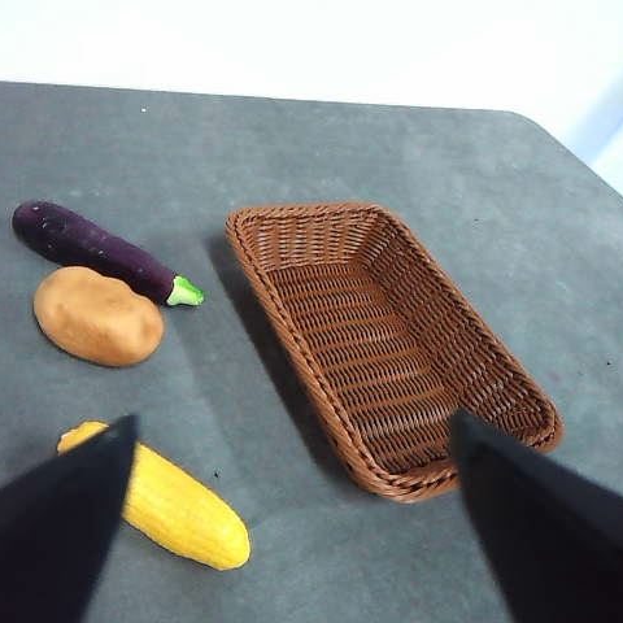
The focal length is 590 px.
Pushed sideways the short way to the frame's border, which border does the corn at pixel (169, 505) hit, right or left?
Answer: left
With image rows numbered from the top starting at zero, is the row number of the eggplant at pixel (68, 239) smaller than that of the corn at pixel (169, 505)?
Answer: yes
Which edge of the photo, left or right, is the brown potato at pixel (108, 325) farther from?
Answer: right
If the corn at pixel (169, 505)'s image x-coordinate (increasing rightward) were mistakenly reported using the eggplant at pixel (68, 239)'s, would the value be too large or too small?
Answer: too small
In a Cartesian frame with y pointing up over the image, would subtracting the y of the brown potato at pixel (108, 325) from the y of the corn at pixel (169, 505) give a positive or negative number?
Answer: negative
